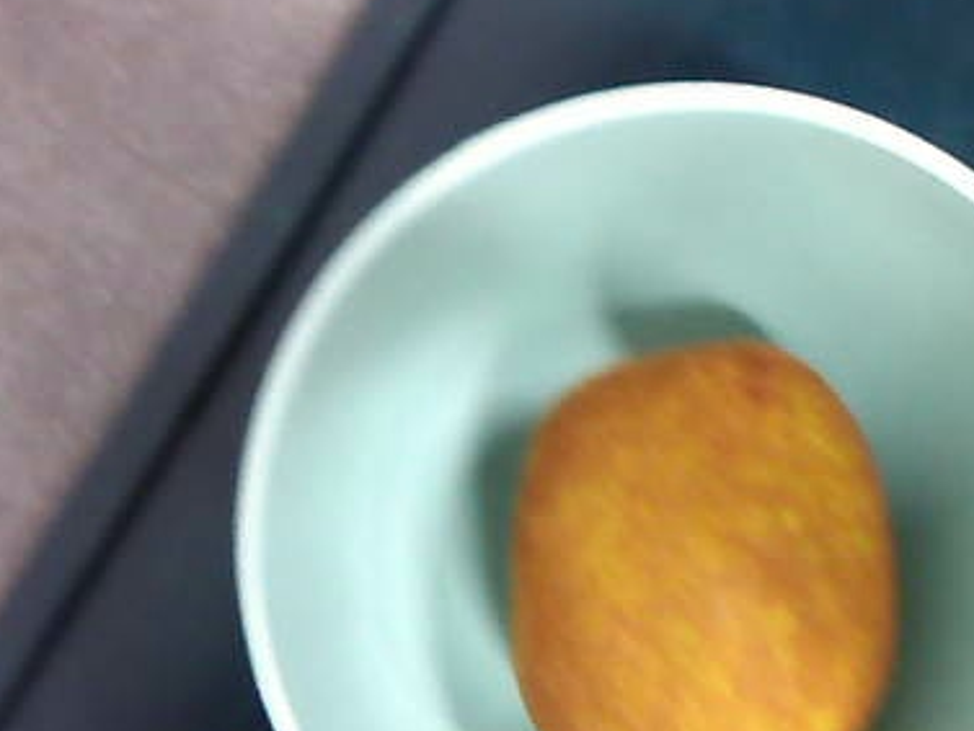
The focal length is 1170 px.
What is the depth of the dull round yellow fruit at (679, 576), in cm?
17.7
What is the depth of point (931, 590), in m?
0.196
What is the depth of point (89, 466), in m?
0.217
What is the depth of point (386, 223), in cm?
16.0
